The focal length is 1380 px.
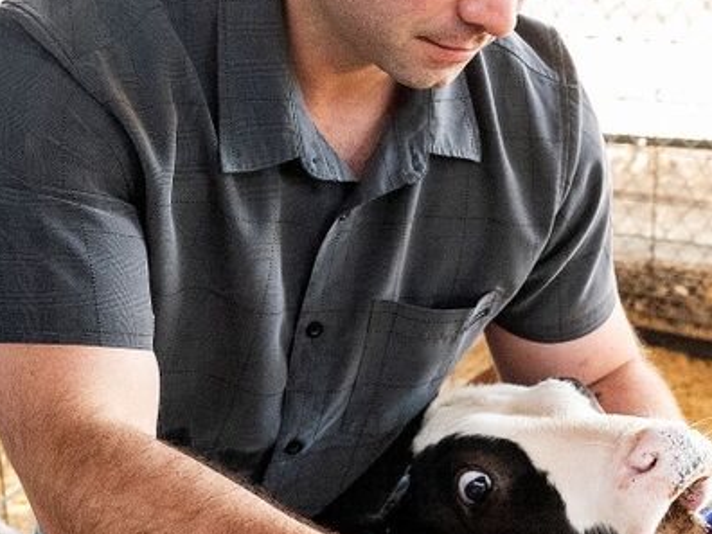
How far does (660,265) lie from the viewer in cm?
553

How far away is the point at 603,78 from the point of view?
5667 mm

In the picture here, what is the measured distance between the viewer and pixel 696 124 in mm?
5413

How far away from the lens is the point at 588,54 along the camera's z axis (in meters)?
5.81

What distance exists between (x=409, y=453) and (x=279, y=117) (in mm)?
501

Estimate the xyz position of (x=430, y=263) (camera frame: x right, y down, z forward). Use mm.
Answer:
(107, -3, 1987)

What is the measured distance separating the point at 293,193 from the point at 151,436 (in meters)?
0.43

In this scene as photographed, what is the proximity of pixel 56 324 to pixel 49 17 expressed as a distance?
39cm

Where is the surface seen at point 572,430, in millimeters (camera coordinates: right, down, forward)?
(264, 200, 1667)

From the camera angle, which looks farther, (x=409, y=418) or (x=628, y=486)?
(x=409, y=418)

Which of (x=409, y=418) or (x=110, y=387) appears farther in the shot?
(x=409, y=418)

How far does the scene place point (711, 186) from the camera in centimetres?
542

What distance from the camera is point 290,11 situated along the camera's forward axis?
1827 millimetres

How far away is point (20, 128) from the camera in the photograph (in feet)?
5.49

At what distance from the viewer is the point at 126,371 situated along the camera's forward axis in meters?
1.63

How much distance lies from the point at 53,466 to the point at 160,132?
439 mm

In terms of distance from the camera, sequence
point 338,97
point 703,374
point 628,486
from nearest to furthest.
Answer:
point 628,486 → point 338,97 → point 703,374

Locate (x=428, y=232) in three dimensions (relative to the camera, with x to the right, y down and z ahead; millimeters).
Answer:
(103, -46, 1968)

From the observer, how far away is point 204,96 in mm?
1779

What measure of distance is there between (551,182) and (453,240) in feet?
0.54

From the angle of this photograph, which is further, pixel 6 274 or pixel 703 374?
pixel 703 374

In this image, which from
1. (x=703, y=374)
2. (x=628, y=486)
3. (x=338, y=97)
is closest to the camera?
(x=628, y=486)

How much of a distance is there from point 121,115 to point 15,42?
0.16m
